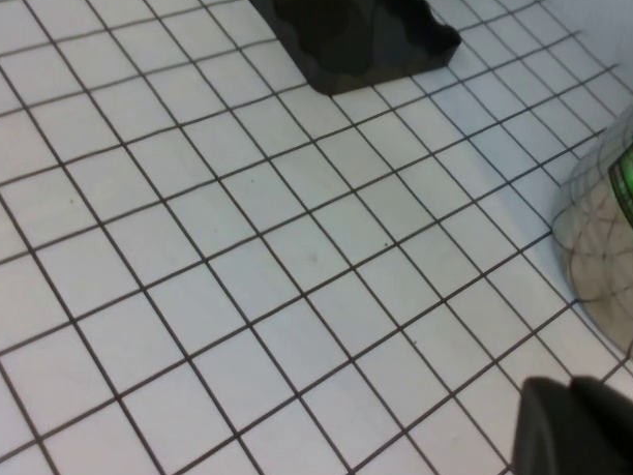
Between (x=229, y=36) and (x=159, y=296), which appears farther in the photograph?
(x=229, y=36)

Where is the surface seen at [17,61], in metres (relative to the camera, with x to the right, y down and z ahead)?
(-0.198, -0.116, 0.422)

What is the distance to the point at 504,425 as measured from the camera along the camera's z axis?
14.41 inches

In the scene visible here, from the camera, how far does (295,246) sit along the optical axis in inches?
15.64

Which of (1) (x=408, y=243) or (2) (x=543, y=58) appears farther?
(2) (x=543, y=58)

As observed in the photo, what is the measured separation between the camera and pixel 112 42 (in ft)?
1.488

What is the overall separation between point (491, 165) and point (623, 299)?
0.143 meters

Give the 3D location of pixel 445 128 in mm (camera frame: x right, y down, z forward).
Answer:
(101, -85, 495)

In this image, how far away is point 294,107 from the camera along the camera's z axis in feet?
1.526

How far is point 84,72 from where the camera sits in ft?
1.417

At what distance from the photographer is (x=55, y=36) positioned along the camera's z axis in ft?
1.454

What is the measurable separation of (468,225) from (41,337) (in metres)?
0.283

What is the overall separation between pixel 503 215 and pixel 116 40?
0.306 meters

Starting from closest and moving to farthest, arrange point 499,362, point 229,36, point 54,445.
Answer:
1. point 54,445
2. point 499,362
3. point 229,36

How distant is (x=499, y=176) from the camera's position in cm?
48.2

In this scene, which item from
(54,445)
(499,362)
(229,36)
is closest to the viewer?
(54,445)

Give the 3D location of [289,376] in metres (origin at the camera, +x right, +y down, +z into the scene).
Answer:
(-0.015, 0.078, 0.349)

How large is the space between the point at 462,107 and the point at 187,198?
0.246 meters

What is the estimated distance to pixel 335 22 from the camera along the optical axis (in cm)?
54.0

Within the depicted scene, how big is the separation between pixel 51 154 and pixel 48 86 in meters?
0.057

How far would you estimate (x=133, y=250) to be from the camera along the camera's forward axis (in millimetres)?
367

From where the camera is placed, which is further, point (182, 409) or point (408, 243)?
point (408, 243)

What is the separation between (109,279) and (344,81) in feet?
0.761
